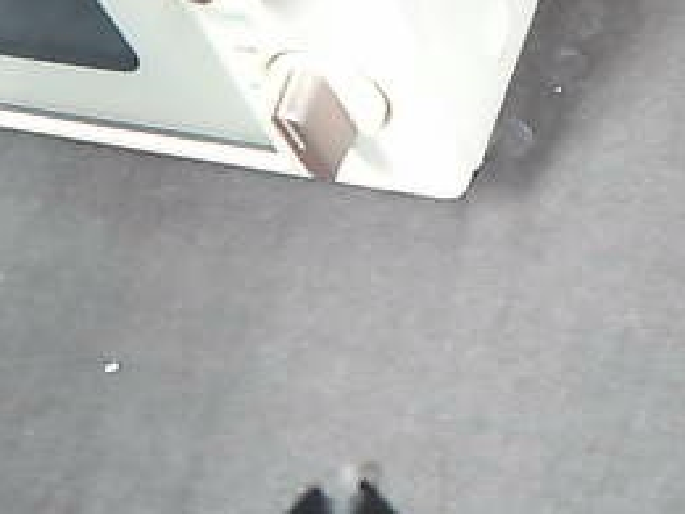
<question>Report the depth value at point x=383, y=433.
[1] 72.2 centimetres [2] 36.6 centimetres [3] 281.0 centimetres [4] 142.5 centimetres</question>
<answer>2</answer>
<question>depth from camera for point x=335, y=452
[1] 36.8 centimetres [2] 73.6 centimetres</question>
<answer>1</answer>
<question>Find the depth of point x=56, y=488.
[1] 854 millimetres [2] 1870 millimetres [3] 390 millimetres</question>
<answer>3</answer>
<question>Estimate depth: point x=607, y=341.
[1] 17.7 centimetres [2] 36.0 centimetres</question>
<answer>2</answer>
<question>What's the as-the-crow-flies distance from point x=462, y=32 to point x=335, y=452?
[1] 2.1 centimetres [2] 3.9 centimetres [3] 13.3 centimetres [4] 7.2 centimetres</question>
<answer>3</answer>
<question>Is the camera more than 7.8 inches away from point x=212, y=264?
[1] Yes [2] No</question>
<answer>1</answer>
